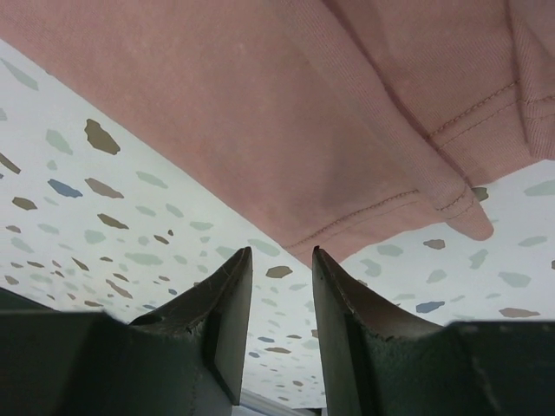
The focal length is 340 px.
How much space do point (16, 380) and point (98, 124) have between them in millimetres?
148

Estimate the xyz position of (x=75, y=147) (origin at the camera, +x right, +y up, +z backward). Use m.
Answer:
(-0.103, 0.032, -0.167)

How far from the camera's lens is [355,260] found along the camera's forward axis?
0.200m

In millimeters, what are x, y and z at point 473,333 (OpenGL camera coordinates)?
(18, -12, -33)

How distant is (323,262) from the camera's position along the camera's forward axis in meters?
0.121

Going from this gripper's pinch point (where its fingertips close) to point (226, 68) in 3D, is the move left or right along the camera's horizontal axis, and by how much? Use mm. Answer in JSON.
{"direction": "left", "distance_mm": 19}

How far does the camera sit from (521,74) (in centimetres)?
10.4

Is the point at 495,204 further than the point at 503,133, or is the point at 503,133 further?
the point at 495,204

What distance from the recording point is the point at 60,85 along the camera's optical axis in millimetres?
140

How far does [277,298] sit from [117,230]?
119 millimetres

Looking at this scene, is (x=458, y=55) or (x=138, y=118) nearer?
(x=458, y=55)

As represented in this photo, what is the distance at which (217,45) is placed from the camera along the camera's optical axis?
117mm

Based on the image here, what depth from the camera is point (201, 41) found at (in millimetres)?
117

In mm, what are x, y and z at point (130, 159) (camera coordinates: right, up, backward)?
(-76, 27, -167)

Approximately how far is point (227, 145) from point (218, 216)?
5.2 cm

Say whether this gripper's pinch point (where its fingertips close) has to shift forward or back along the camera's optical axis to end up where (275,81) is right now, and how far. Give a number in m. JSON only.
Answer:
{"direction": "back", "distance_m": 0.026}

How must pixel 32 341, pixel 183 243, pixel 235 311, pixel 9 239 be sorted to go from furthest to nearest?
pixel 9 239, pixel 183 243, pixel 235 311, pixel 32 341

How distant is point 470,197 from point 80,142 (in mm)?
177

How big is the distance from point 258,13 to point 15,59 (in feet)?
0.338

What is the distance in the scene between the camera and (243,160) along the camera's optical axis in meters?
0.155

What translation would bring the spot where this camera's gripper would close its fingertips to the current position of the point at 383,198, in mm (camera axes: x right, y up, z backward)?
(47, 25, -9)

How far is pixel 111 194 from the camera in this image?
0.190 meters

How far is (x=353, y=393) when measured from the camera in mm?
66

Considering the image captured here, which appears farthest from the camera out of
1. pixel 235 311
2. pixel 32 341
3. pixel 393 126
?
pixel 393 126

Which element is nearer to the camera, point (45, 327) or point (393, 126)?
point (45, 327)

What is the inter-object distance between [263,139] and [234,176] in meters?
0.028

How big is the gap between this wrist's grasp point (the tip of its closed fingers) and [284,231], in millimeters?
35
